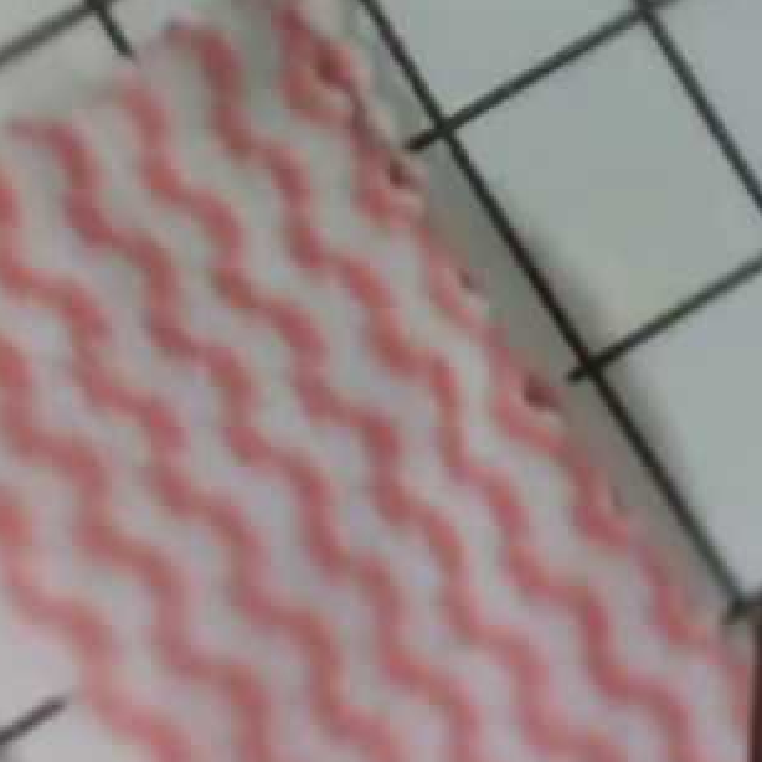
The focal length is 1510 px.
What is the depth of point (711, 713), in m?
0.25
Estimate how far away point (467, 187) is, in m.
0.25
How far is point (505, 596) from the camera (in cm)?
24.4
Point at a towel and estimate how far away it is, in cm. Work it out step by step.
Position in the image: (261, 445)
Endpoints: (74, 680), (529, 387)
Size in the image = √((529 - 74)² + (680 - 387)²) = 541 px
Actual size ≈ 8.7 cm
Depth = focal length × actual size / size in the image = 1510 × 8.7 / 541 = 24.3 cm
